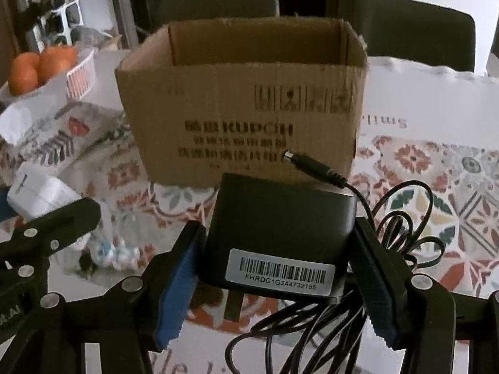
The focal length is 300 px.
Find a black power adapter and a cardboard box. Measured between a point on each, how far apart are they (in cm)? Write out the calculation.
Black power adapter: at (277, 239), depth ≈ 9.8 cm
Cardboard box: at (217, 96), depth ≈ 25.9 cm
Gap in the image plane ≈ 9.1 cm
Depth gap = 25.9 - 9.8 = 16.1 cm
Straight-line distance = √(gap in the image plane² + depth gap²) = √(9.1² + 16.1²) = 18.5 cm
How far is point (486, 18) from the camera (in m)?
1.139
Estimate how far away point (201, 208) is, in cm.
31.6
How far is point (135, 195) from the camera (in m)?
0.328
